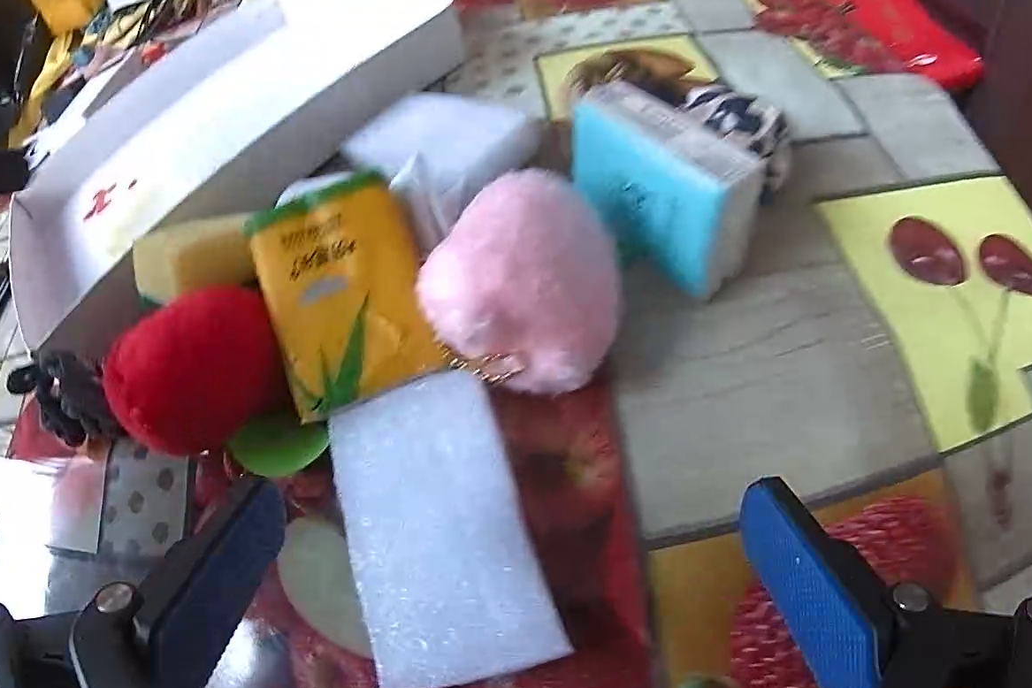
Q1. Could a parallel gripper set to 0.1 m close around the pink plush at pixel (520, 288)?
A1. Yes.

